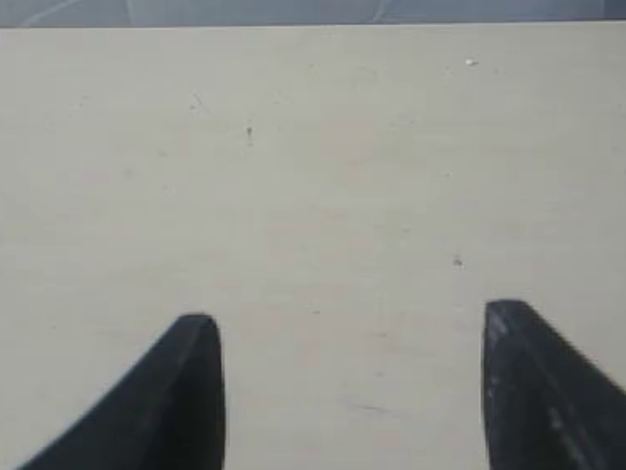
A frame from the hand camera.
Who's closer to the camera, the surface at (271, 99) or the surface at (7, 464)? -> the surface at (7, 464)
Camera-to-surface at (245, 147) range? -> 52.3cm
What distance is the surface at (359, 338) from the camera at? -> 38.3cm
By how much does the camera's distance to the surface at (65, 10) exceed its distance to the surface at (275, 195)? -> 37.5cm
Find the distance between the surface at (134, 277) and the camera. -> 42.5cm
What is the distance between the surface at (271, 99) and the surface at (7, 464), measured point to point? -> 31.5cm
